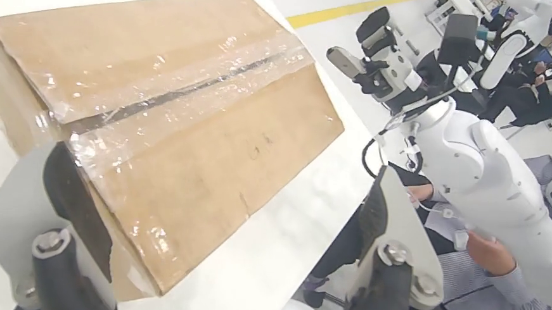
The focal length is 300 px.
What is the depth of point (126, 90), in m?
0.22
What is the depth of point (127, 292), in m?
0.25
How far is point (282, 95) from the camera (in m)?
0.33
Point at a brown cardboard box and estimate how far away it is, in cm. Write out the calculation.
Position in the image: (187, 107)
Edge pixels: (94, 5), (244, 221)
Apparent span = √((244 - 94)² + (221 - 5)²) = 263 px
True span ≈ 23.2 cm
Distance from the camera = focal length · true span / apparent span = 300 · 23.2 / 263 = 26.5 cm
